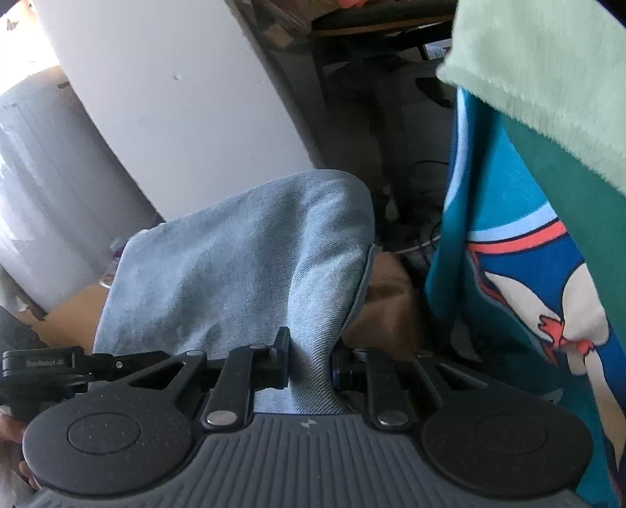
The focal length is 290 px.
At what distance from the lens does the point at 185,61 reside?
25.2 centimetres

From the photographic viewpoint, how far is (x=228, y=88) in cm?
28.2

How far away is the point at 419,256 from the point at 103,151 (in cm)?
83.3

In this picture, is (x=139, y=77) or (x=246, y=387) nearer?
(x=246, y=387)

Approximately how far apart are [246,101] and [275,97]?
3.5cm

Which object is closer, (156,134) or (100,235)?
(156,134)

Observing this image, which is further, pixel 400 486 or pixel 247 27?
pixel 247 27

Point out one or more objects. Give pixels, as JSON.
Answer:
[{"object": "pale green cloth", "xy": [547, 78]}, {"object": "teal printed garment", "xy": [520, 274]}]

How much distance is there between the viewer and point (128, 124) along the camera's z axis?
0.292 meters

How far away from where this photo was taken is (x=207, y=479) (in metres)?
0.037

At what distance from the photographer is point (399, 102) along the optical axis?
0.455 m

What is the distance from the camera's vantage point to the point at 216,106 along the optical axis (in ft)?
0.968

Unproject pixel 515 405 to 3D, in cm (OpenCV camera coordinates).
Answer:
(5.0, 3.5, 5.2)

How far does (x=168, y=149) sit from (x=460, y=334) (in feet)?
1.386

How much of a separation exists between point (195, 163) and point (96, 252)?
44.7 centimetres

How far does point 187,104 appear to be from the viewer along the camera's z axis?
289mm

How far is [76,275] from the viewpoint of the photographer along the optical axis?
1.776 feet

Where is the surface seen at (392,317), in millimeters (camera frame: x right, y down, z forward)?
(78, 53, 276)
